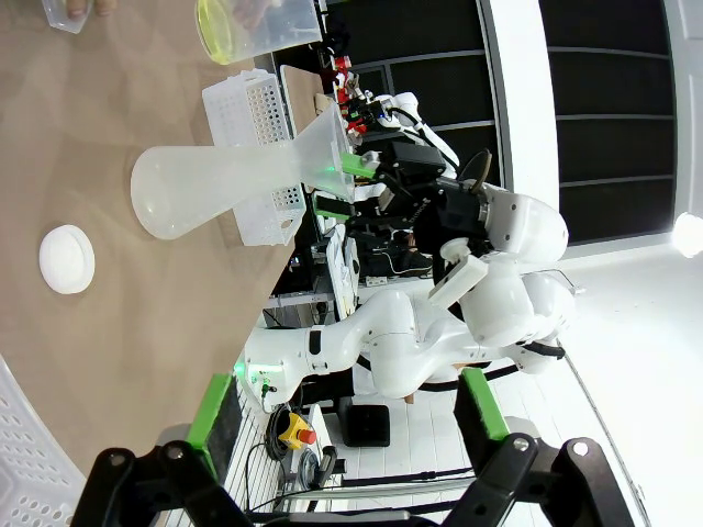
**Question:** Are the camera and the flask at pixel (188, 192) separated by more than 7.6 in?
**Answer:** yes

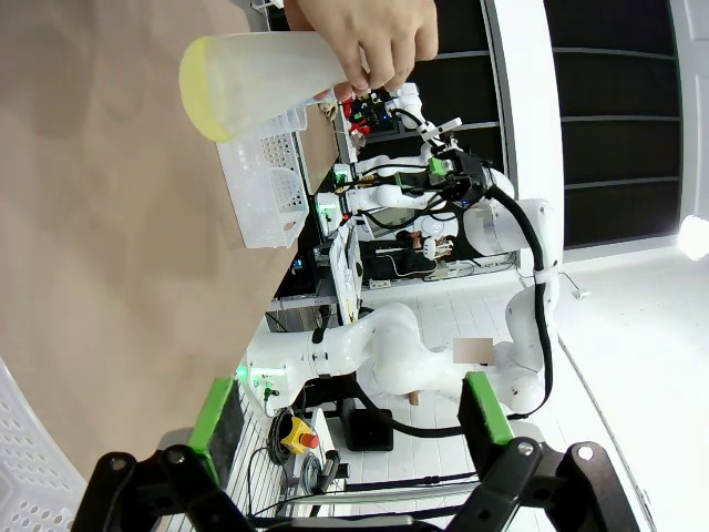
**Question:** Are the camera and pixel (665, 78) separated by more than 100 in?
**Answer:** yes

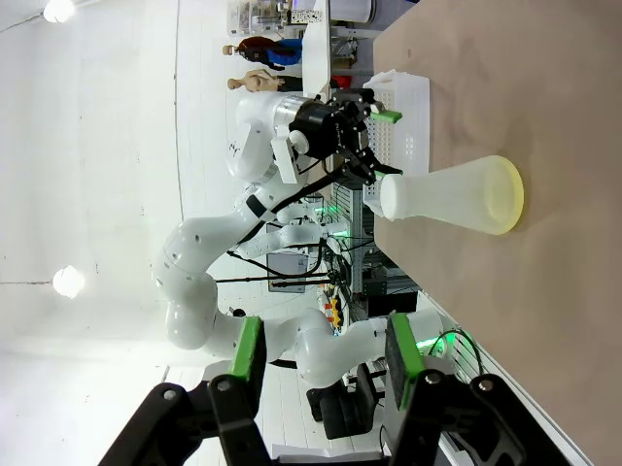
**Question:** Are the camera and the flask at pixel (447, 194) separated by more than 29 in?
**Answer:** no

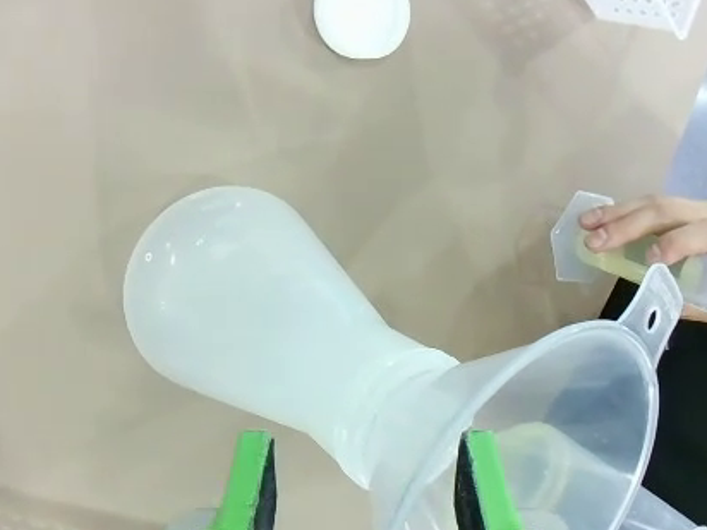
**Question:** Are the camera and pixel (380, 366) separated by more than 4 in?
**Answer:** yes

